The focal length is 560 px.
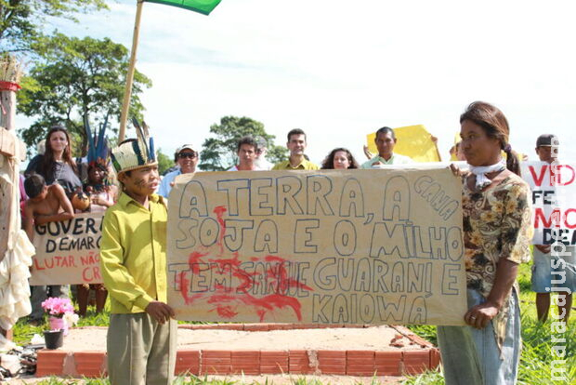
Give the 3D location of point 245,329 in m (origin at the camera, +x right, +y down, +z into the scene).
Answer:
(-0.47, 1.53, 6.29)

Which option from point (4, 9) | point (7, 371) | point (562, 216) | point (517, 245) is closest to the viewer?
point (517, 245)

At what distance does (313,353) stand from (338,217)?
208cm

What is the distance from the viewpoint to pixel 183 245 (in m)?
3.52

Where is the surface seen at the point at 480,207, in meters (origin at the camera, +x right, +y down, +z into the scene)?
(1.05, 0.08, 3.06)

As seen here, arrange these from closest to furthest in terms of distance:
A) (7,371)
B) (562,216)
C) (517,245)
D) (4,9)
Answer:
(517,245) → (7,371) → (562,216) → (4,9)

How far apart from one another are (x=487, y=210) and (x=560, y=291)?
4.15 m

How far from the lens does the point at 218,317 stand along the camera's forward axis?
3.52 meters

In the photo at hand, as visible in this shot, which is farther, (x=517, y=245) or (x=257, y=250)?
(x=257, y=250)

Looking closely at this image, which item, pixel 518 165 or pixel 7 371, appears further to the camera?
pixel 7 371

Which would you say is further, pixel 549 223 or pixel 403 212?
pixel 549 223

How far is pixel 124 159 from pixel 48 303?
3.04 m

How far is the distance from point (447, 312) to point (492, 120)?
1.10 metres

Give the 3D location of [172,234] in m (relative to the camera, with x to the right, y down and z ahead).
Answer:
(-0.72, 0.26, 3.52)

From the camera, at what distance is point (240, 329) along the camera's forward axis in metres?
6.29

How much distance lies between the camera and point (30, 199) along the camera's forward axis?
7.05 m

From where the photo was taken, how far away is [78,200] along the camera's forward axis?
23.8 ft

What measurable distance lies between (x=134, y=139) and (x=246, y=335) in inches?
128

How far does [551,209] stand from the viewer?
22.0 ft

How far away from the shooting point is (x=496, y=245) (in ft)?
9.81

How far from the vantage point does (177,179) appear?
3.62m

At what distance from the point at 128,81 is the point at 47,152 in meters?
1.46

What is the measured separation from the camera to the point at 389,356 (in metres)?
5.13
